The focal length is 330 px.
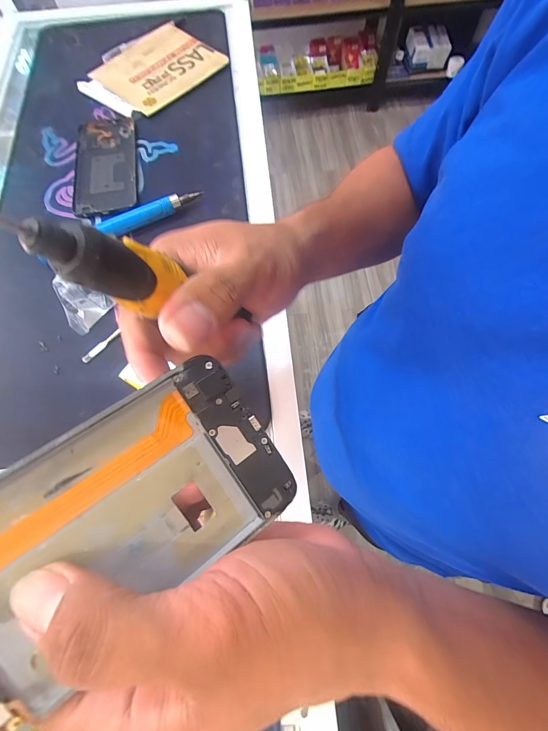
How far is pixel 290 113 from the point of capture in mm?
2059

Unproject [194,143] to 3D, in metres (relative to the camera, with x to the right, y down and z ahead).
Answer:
(-0.105, -0.292, 0.431)

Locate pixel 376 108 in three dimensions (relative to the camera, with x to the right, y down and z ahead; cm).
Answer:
(61.8, -154.9, 197.5)

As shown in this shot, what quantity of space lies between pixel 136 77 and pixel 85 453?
0.59 meters

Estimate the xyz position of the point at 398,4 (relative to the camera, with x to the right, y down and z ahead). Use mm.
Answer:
(624, -1808, 1644)

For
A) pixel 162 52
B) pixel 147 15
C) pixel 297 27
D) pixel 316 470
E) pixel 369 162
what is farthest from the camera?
pixel 297 27

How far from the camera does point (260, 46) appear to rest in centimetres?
189.2

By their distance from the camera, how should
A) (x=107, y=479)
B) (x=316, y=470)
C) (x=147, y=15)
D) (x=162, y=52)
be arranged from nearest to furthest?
(x=107, y=479) → (x=162, y=52) → (x=147, y=15) → (x=316, y=470)

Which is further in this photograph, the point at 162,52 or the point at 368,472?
the point at 162,52

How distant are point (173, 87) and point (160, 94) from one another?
23 millimetres

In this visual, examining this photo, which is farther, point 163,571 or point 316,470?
point 316,470

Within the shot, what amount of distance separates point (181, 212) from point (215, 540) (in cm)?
36.3

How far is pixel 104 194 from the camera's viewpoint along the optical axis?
402 mm

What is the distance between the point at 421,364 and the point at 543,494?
87mm

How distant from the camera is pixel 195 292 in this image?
0.14m

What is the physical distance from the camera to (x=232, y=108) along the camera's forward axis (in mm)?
448

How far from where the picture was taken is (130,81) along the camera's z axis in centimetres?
47.6

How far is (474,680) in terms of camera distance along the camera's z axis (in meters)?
0.14

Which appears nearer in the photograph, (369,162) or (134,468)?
(134,468)

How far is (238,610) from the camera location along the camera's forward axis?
9.8 cm

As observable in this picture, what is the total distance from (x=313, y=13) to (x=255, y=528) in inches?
105.20

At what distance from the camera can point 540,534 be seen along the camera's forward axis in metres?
0.15

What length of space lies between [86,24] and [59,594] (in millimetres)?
943
